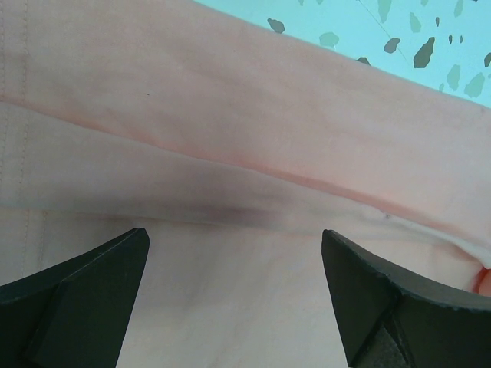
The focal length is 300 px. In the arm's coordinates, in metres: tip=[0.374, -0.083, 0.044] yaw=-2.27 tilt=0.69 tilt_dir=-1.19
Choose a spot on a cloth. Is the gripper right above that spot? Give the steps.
Cloth: pixel (202, 128)
Where the gripper would land: (214, 213)
Gap right in the picture: about -0.006 m
Gap up in the picture: about 0.051 m
Picture right, in the arm's axes = (cos(yaw), sin(yaw)) = (cos(-2.27), sin(-2.27)) = (-0.644, -0.765)
Picture up, in the arm's axes = (-sin(yaw), cos(yaw)) = (0.765, -0.644)
Move = gap right * picture right + gap up * picture up = -0.006 * (-0.644, -0.765) + 0.051 * (0.765, -0.644) = (0.043, -0.028) m
Target = tip + move = (0.374, -0.083) + (0.043, -0.028) = (0.417, -0.111) m
Distance to move = sqrt(0.043^2 + (-0.028)^2) = 0.051 m
Lined up (within 0.02 m)? 0.051 >= 0.02, so no
